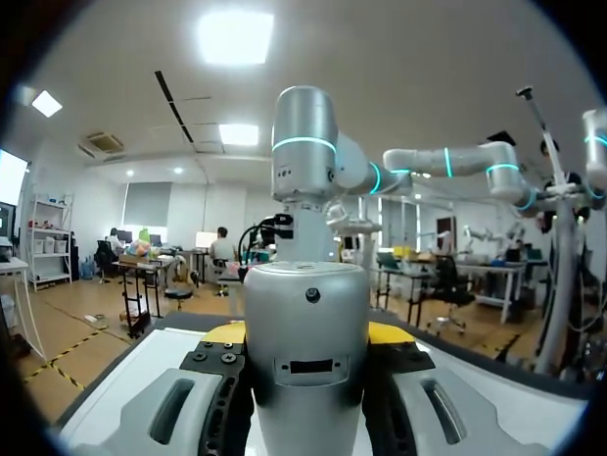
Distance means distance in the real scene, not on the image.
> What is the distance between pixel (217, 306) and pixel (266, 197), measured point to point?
2.87 meters.
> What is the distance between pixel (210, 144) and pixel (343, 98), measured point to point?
2.36 meters.
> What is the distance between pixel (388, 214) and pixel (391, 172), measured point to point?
4.62 meters.
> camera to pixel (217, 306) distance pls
2.85 meters.
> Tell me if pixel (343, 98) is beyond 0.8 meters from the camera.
Yes.
